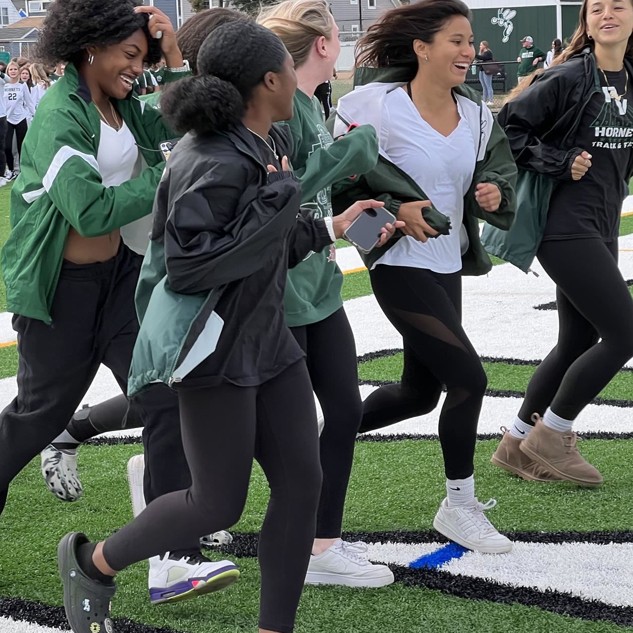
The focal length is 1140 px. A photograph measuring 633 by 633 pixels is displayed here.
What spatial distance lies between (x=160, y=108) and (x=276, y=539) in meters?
1.16

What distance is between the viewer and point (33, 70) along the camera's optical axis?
19.7 meters

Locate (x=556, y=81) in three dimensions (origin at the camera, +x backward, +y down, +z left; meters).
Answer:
(-4.69, -0.97, -0.99)

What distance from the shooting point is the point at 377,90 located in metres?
4.22

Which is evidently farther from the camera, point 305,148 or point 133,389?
point 305,148

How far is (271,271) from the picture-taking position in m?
2.95

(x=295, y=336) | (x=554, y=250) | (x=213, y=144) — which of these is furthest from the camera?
(x=554, y=250)

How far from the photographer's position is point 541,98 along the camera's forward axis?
15.5 feet

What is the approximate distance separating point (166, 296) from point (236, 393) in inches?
11.9

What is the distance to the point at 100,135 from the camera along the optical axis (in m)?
3.62

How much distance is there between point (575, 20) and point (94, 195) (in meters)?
43.6

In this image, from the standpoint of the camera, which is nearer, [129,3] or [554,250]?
[129,3]

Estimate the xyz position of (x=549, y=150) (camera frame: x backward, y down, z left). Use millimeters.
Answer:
(-4641, -677, -953)

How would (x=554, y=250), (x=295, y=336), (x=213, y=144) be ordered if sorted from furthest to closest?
(x=554, y=250) > (x=295, y=336) > (x=213, y=144)

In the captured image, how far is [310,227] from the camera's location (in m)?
3.10

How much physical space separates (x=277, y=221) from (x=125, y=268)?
1.14 meters

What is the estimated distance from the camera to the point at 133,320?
379 cm

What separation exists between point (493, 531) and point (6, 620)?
1.68 m

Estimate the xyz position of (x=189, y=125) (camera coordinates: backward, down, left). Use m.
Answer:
(-2.86, -0.48, 0.32)

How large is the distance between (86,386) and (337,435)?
0.86m

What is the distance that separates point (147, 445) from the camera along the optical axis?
3.61 metres

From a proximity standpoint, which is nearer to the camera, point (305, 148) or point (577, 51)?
point (305, 148)

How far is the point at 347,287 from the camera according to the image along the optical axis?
9.42 metres
